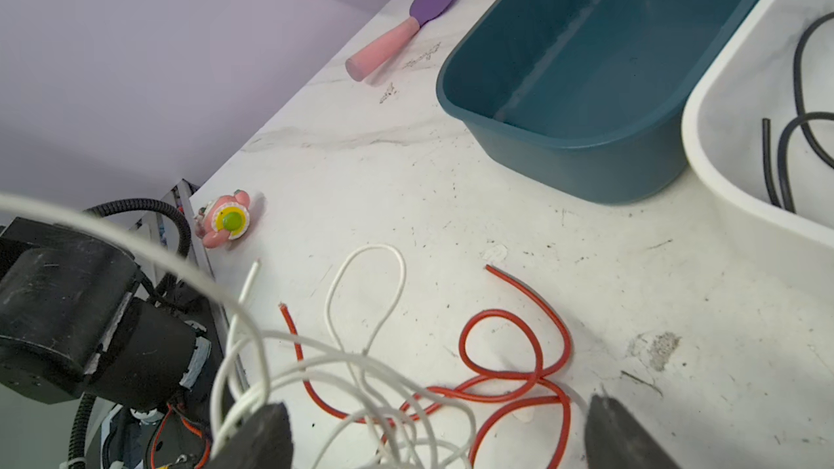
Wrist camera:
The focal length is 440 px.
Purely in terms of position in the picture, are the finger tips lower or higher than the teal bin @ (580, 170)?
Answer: Lower.
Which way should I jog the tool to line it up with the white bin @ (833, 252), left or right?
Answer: Right.
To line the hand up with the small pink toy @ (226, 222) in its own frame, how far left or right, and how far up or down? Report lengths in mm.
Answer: Left: 186 mm / down: 137 mm.
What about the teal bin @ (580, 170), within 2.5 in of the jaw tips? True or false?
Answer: False.
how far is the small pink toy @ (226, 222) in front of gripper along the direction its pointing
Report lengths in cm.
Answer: 28.4 cm.
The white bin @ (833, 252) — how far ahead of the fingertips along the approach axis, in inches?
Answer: 1.9 in.
